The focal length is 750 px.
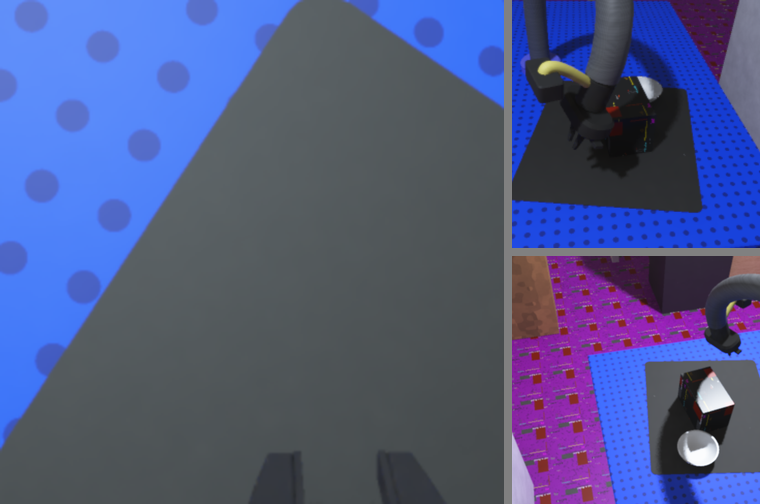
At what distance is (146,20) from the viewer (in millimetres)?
193

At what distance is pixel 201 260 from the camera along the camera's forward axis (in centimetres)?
19.4

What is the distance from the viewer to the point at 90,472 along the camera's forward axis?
191 millimetres

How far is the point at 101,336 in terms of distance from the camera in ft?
0.627

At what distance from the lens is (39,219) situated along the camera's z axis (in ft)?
0.625

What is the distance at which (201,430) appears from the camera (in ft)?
0.636
